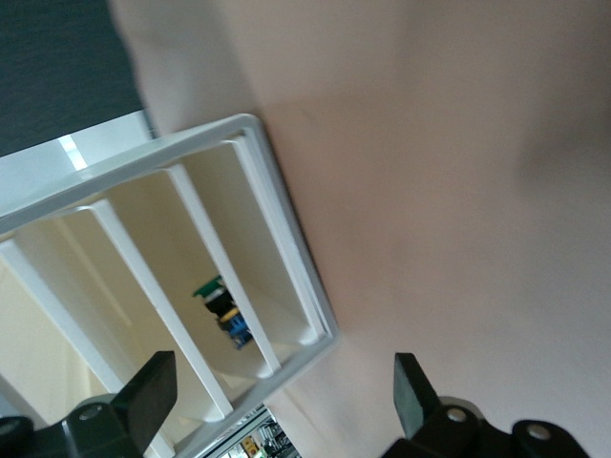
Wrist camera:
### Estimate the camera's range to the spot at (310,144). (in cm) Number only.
30.3

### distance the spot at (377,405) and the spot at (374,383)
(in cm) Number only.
5.0

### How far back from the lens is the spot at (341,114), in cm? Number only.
25.4

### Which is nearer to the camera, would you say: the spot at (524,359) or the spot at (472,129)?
spot at (472,129)

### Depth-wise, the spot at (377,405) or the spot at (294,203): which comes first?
spot at (294,203)

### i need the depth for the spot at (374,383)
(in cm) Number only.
44.0

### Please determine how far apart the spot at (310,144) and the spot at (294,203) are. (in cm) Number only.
8.9

